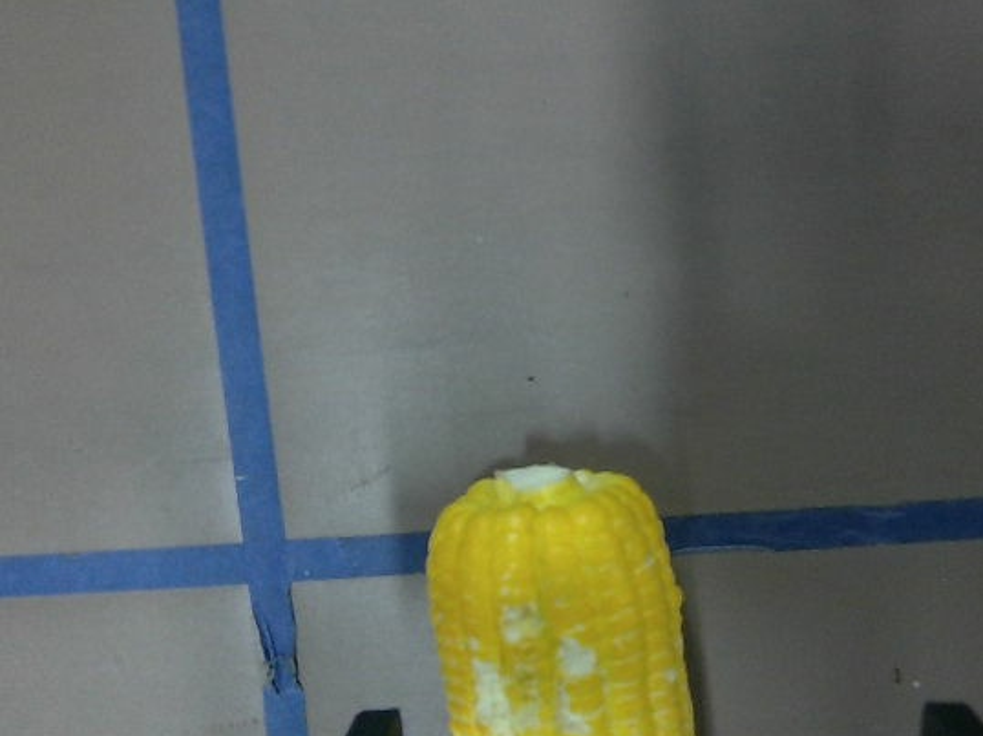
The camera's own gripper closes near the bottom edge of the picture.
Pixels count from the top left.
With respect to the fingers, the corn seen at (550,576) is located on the left.
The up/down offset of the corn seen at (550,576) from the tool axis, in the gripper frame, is 3.0 centimetres up.
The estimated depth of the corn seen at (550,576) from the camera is 15.5 centimetres.
